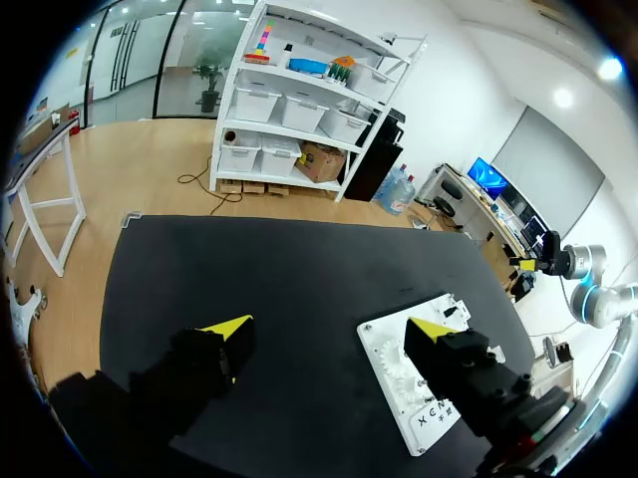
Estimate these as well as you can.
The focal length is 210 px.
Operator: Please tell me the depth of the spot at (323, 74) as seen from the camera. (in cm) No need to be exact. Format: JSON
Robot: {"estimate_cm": 104}
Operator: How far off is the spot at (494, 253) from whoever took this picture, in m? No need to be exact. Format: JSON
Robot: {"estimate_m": 1.38}
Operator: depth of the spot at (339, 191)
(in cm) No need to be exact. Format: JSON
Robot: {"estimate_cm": 183}
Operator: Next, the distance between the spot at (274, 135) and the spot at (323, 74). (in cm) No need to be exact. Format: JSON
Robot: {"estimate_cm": 63}
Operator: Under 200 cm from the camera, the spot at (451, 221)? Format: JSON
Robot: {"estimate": false}
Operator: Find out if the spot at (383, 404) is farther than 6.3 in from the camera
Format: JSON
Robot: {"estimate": true}
